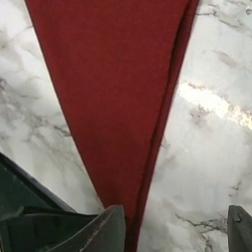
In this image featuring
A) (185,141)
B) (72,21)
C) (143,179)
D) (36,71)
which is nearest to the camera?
(185,141)

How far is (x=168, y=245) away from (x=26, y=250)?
117 mm

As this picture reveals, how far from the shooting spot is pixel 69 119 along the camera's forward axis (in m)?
0.352

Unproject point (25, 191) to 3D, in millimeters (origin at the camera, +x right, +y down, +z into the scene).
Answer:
(-105, 71, 432)

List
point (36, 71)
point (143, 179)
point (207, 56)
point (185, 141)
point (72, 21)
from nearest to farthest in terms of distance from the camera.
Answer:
point (207, 56) < point (185, 141) < point (143, 179) < point (72, 21) < point (36, 71)

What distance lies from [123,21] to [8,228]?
0.549 ft

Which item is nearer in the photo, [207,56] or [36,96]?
[207,56]

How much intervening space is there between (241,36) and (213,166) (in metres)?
0.088

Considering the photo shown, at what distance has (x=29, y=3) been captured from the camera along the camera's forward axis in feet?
1.217

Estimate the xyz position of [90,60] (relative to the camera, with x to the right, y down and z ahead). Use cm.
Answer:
(-2.8, -5.3, 33.2)

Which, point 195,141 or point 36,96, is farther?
point 36,96

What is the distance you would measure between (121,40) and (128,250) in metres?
0.172

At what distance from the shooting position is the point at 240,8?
23.9cm

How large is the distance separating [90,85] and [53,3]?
7.8cm

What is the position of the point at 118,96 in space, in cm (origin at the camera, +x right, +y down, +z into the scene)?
(-0.5, -2.2, 31.5)

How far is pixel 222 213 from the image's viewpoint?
263 mm

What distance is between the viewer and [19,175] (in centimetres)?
44.0

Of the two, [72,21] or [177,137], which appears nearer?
[177,137]

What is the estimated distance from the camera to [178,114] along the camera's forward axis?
280 millimetres

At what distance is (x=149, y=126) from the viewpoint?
0.297 metres

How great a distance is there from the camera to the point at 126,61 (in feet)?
1.002

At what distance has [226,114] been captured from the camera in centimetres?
25.3

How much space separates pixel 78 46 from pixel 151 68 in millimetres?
79
